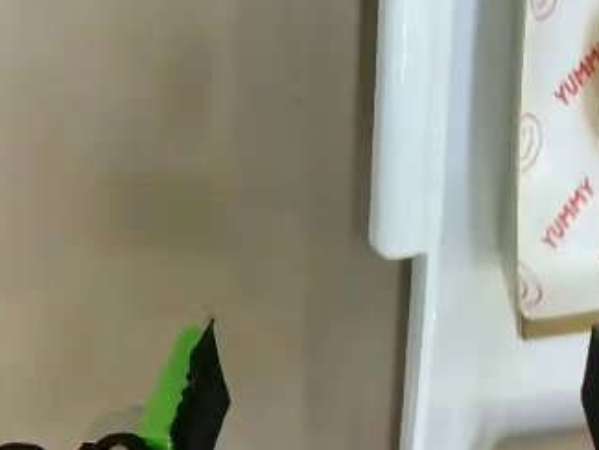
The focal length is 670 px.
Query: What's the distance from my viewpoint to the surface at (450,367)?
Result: Around 20.4 cm
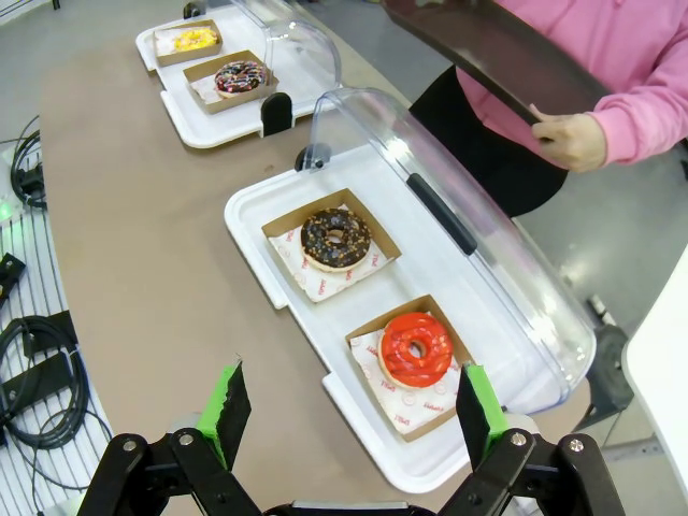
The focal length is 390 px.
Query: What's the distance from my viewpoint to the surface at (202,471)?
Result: Around 8.0 cm
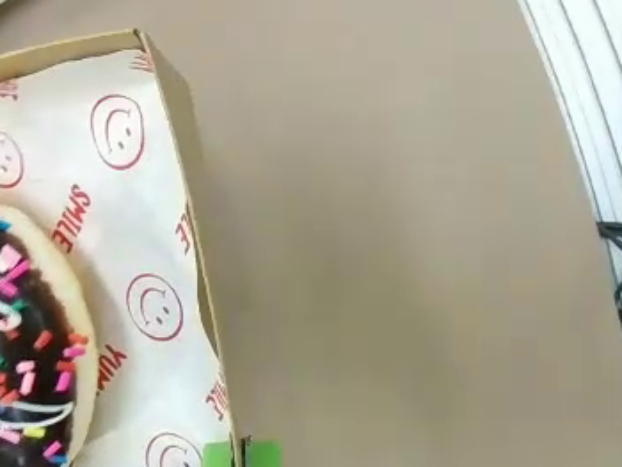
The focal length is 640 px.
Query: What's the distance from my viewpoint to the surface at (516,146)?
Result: Around 37.2 cm
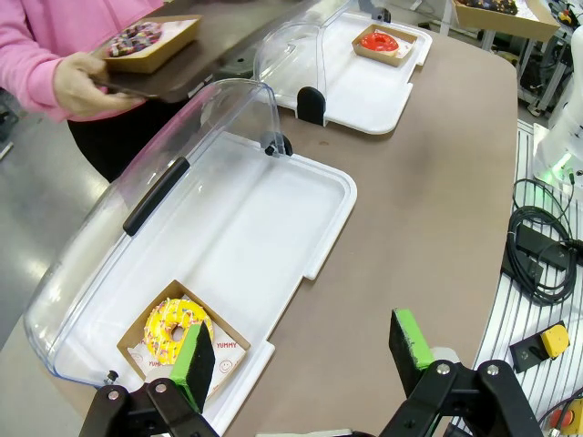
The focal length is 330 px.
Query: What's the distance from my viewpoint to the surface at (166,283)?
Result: Around 45.5 cm
